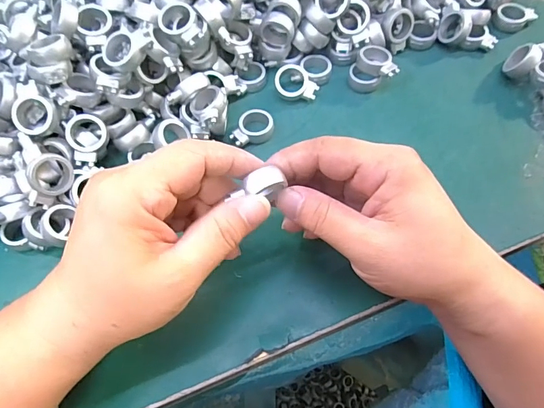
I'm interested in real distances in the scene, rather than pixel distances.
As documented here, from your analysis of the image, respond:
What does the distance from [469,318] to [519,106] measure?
0.190 m

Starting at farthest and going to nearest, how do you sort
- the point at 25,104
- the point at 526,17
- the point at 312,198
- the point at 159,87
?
the point at 526,17 > the point at 159,87 > the point at 25,104 > the point at 312,198

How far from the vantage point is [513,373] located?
202mm

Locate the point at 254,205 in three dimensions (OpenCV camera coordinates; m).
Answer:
(-0.008, 0.001, 0.185)

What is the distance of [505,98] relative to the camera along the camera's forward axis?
303 millimetres

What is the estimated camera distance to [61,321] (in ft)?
0.547

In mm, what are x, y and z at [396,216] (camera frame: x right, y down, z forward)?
(58, 6, 183)

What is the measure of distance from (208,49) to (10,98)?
5.34 inches

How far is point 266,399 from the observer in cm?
80.8

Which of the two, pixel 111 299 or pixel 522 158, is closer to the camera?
pixel 111 299

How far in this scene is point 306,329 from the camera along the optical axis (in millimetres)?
226

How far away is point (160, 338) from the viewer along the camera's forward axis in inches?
9.10

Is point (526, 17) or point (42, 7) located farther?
point (526, 17)

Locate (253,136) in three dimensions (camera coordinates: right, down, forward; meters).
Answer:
(-0.013, -0.049, 0.288)

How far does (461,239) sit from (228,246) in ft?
0.353

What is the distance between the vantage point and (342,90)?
1.030 ft

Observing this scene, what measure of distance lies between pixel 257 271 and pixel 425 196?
112mm

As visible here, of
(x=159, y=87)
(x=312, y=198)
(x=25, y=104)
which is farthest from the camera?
(x=159, y=87)

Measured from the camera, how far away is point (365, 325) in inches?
12.21

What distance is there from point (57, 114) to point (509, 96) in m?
0.325

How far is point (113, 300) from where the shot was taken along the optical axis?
16.3 centimetres

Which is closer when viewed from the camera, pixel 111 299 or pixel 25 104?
pixel 111 299
